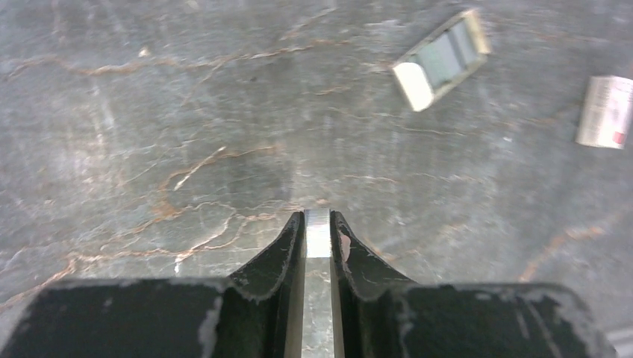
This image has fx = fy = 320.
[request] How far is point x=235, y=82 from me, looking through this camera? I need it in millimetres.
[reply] 165 mm
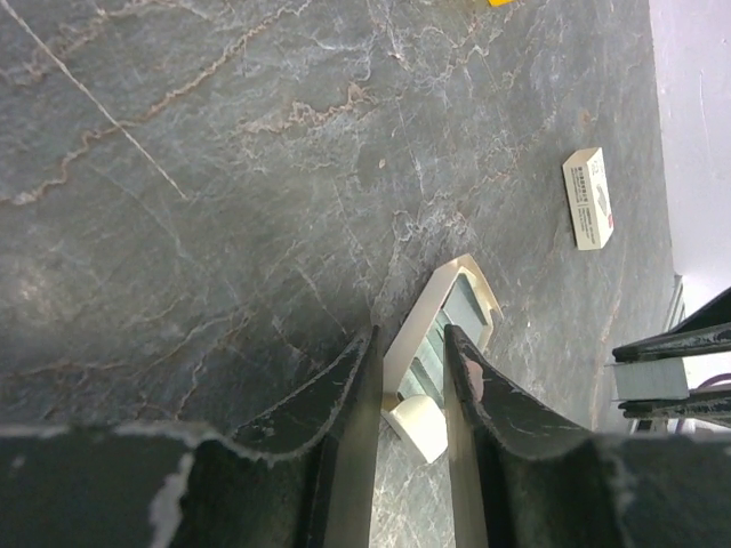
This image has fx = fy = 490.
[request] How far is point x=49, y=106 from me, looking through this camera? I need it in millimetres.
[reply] 92 mm
